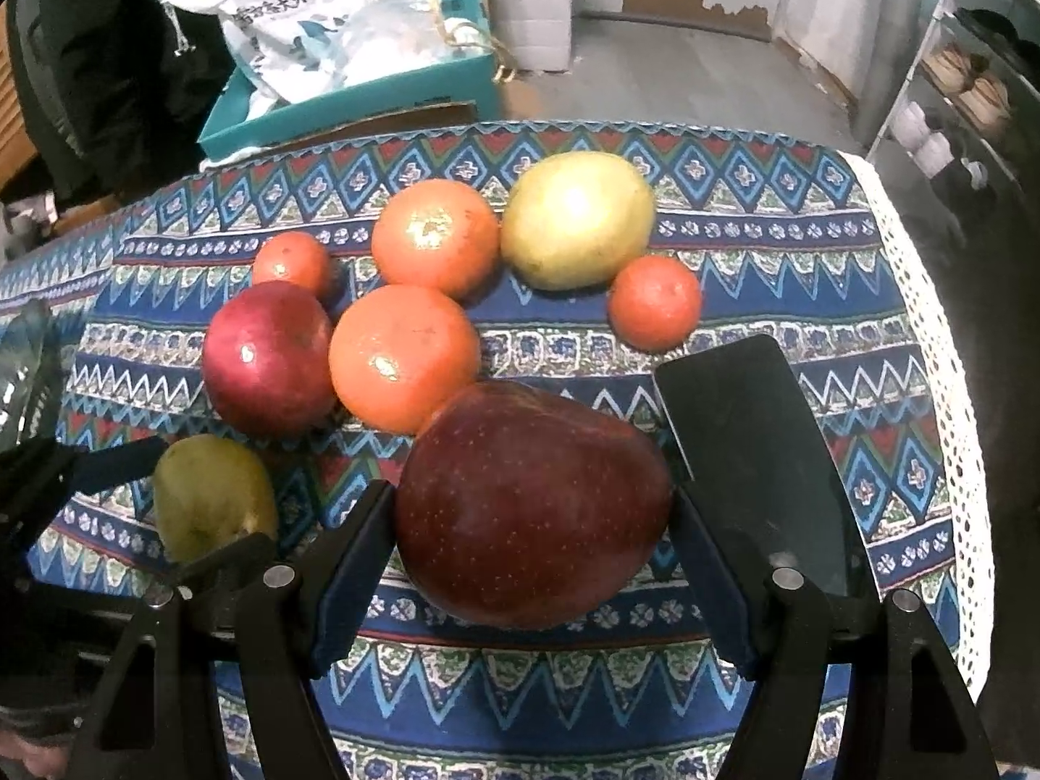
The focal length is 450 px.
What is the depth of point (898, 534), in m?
0.160
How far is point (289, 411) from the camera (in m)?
0.172
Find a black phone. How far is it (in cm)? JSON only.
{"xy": [744, 426], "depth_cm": 19.4}
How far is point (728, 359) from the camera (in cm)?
20.9
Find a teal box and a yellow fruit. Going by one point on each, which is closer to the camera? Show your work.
Teal box: pixel (458, 80), depth: about 38.6 cm
Yellow fruit: pixel (579, 214), depth: about 19.1 cm
Compare the depths: 19.1 < 38.6
Closer: yellow fruit
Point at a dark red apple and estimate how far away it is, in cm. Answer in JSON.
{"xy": [531, 501], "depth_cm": 8.7}
